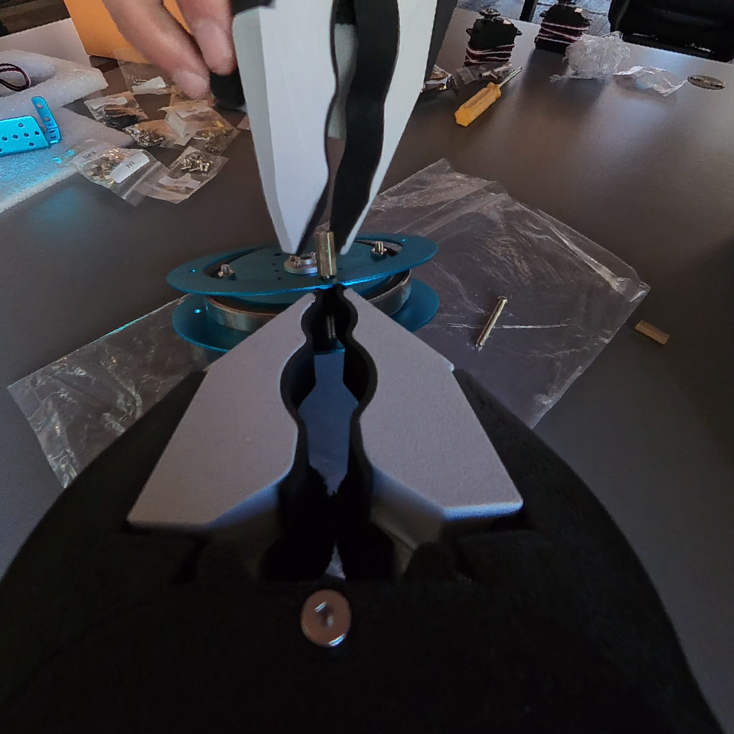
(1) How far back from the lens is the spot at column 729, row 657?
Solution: I'd say 160 mm.
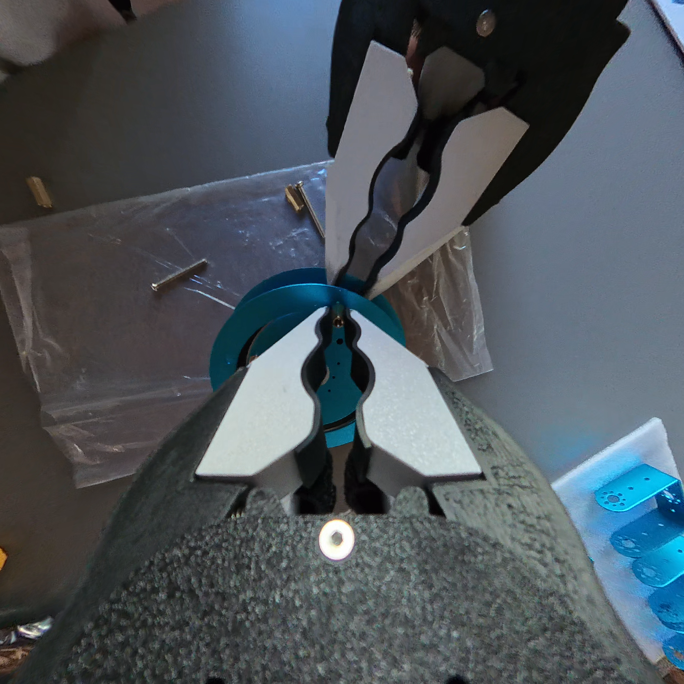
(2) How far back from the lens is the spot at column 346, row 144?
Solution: I'd say 119 mm.
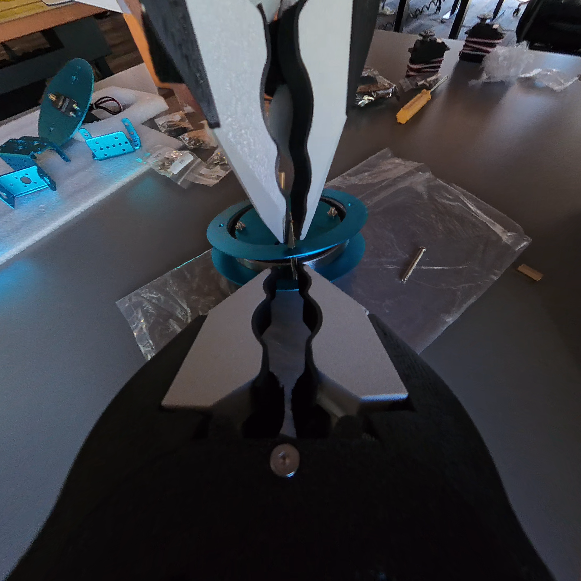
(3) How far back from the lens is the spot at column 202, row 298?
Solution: I'd say 196 mm.
